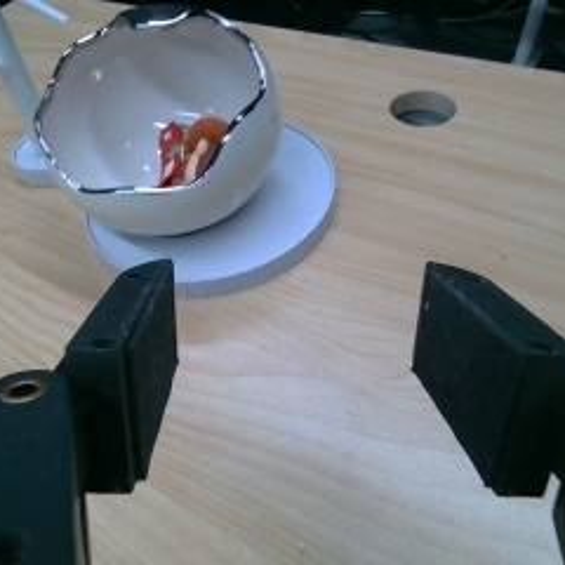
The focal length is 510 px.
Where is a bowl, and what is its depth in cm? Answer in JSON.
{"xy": [168, 67], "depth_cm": 32.8}
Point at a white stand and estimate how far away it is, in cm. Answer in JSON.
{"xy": [8, 64], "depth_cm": 33.4}
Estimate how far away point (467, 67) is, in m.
0.424
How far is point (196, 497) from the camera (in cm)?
22.8
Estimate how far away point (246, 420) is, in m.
0.248
